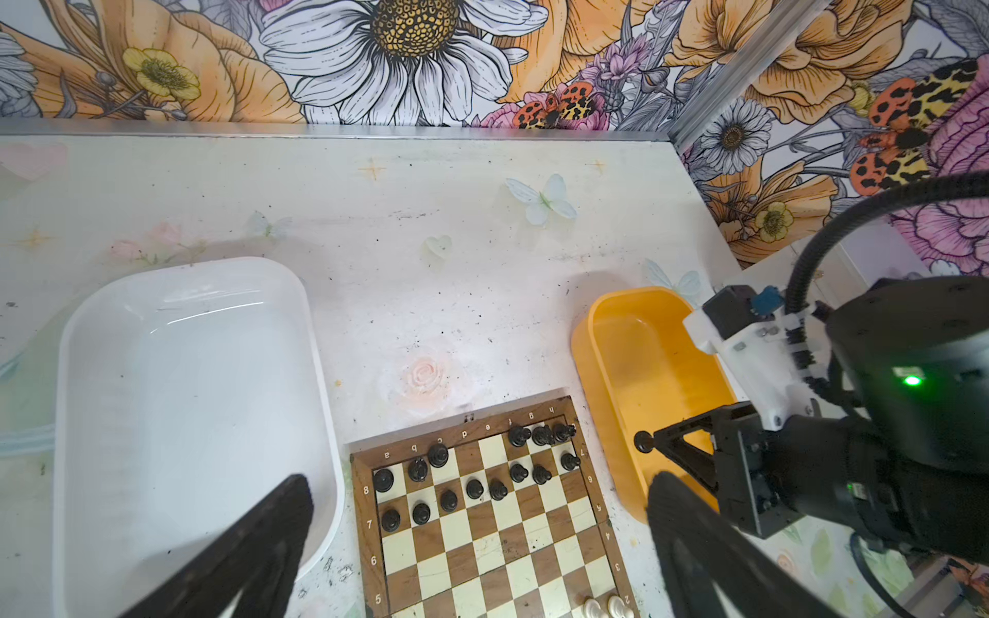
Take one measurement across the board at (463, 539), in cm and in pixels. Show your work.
True size ≈ 23.7 cm
Edge pixels: (361, 565), (604, 505)
Size in the image = √((604 - 361)² + (565 - 505)²) = 250 px
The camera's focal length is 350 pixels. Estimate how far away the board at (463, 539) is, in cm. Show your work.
Distance from the camera = focal length × true size / size in the image = 350 × 23.7 / 250 = 33.2 cm
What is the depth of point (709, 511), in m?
0.076
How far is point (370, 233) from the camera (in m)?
0.430
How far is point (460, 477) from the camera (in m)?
0.335
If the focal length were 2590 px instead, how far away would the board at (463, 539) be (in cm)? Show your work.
Distance from the camera = focal length × true size / size in the image = 2590 × 23.7 / 250 = 245.5 cm
